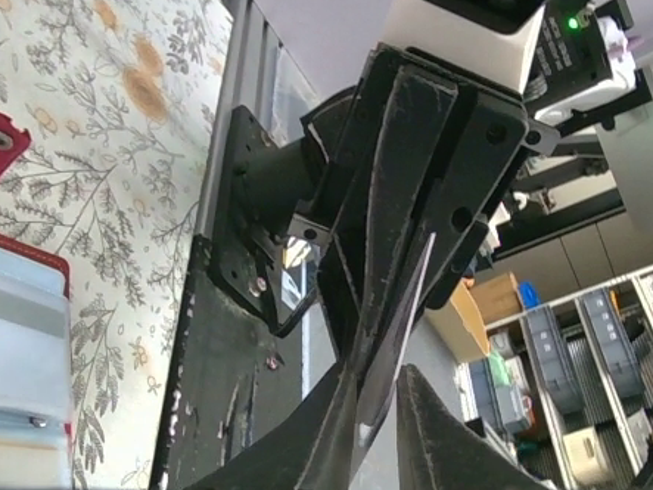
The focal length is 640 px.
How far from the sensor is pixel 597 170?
1408mm

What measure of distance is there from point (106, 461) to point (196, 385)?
0.079 meters

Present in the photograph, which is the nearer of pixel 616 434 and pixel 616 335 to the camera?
pixel 616 434

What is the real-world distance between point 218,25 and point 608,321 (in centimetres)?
381.6

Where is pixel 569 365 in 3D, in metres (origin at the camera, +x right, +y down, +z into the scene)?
(1.568, 0.773, 3.912)

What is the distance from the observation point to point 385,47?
236mm

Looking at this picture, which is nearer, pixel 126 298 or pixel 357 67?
pixel 126 298

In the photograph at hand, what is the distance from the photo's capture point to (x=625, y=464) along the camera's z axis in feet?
10.882

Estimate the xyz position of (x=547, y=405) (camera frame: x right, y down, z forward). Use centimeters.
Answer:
(139.3, 100.6, 382.0)

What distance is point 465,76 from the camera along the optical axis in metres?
0.236

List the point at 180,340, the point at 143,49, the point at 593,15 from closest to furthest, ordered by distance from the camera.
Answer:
the point at 593,15 → the point at 180,340 → the point at 143,49

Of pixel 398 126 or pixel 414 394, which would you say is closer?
pixel 414 394

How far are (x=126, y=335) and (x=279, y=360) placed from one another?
137mm

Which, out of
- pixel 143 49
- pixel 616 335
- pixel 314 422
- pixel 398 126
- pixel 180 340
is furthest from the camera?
pixel 616 335

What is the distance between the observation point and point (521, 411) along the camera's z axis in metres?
3.950

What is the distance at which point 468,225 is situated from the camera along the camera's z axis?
0.233 m

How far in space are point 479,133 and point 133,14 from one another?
33.4 cm

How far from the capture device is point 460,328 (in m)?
0.840

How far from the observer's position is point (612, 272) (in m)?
4.190

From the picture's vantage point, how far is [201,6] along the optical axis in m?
0.590

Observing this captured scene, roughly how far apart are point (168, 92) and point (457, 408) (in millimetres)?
527

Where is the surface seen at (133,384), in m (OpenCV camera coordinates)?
(-0.095, 0.069, 0.319)

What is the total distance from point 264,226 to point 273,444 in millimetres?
391
